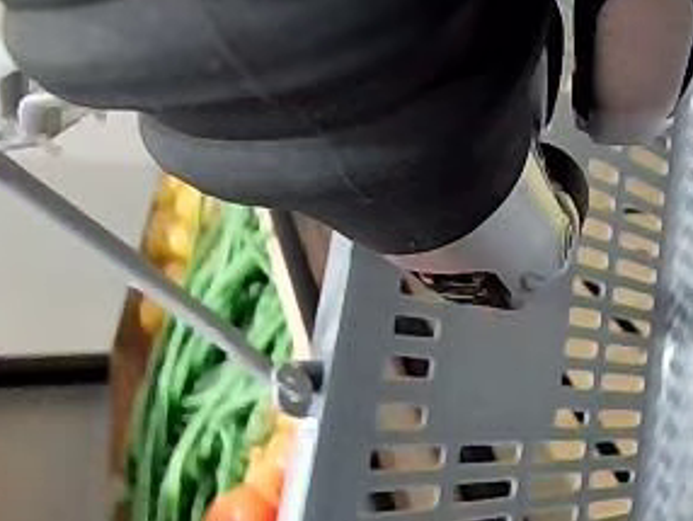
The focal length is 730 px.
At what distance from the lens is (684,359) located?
305 mm

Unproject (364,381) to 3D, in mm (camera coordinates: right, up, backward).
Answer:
(6, -38, -238)

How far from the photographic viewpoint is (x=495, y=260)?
0.097m

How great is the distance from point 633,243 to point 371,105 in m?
0.290

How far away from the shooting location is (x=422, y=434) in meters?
0.253

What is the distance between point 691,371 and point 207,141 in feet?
0.936

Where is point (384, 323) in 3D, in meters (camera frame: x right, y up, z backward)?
(0.013, -0.020, -0.242)

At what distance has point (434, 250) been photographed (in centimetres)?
9.4

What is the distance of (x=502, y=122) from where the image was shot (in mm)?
74

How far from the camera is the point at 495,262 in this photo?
0.097 meters

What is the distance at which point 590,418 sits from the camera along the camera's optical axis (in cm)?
30.4

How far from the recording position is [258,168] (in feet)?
0.251

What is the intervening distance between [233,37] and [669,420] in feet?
0.997

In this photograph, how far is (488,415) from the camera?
270 mm

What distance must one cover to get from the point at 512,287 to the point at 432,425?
157 millimetres

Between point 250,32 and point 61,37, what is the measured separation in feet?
0.055

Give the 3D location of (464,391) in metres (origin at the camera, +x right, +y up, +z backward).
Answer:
(0.042, -0.047, -0.263)
